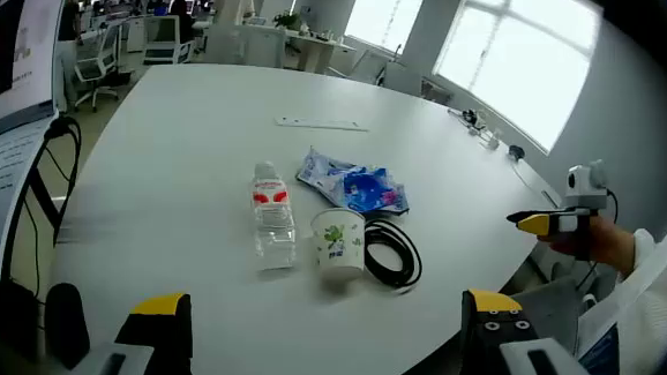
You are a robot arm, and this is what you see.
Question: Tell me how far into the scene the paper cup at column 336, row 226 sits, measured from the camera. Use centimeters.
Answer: 29.8 cm

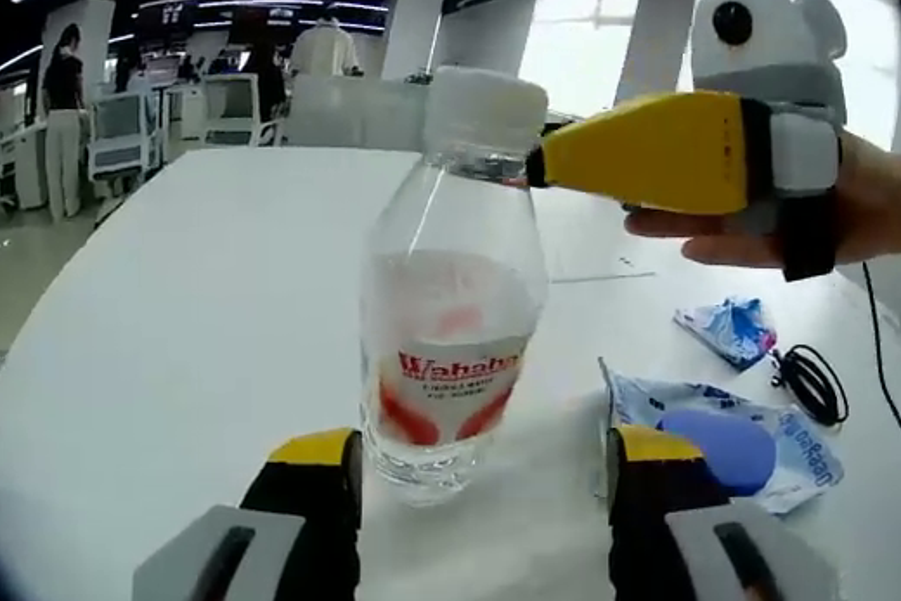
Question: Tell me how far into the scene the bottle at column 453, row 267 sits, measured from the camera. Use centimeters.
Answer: 9.0 cm

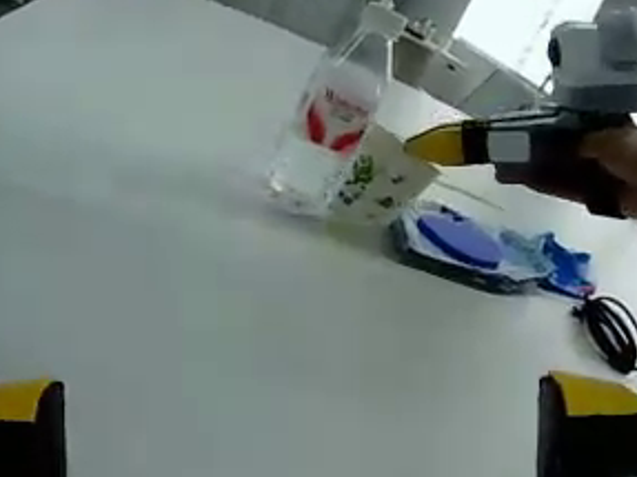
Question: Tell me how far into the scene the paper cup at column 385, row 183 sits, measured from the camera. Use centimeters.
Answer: 36.5 cm

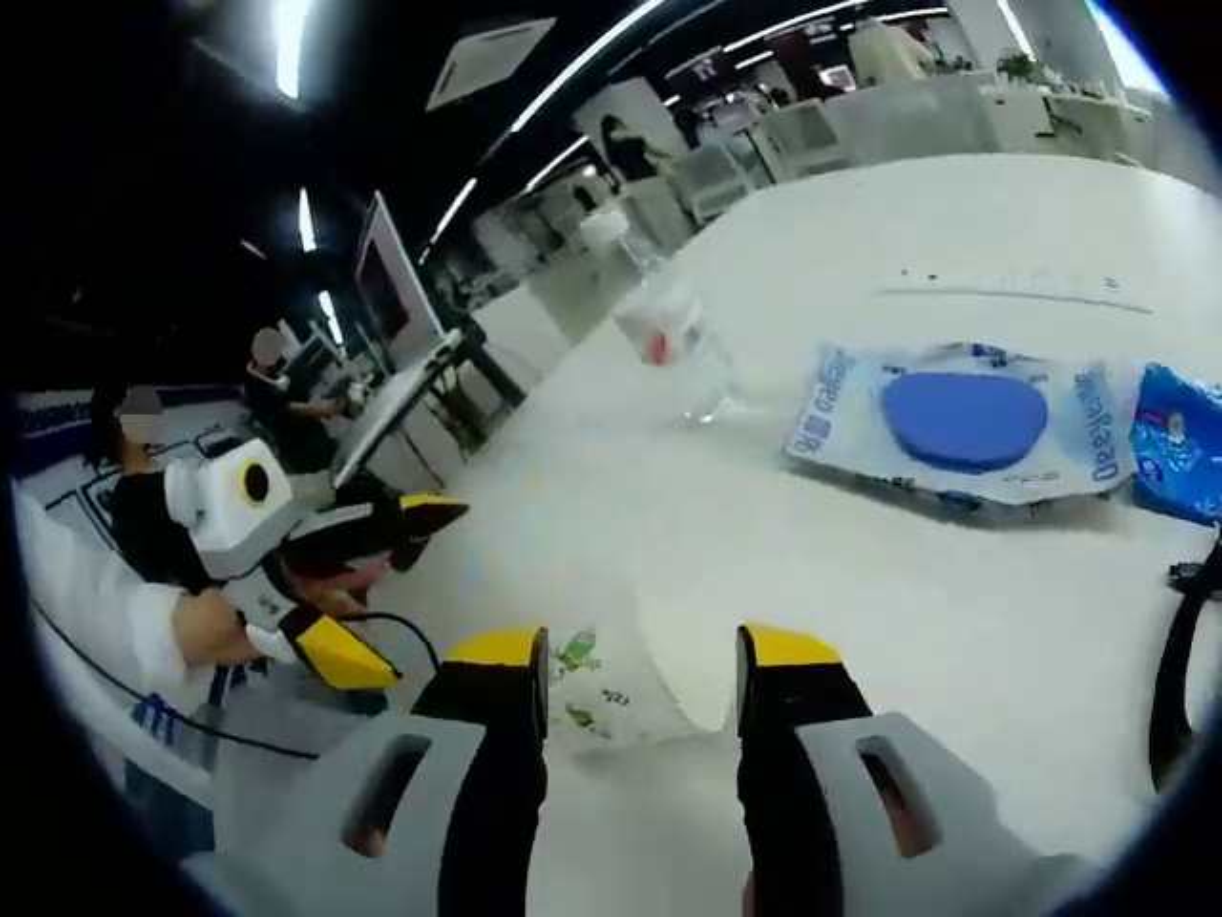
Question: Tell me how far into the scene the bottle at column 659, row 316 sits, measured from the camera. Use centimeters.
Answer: 25.0 cm

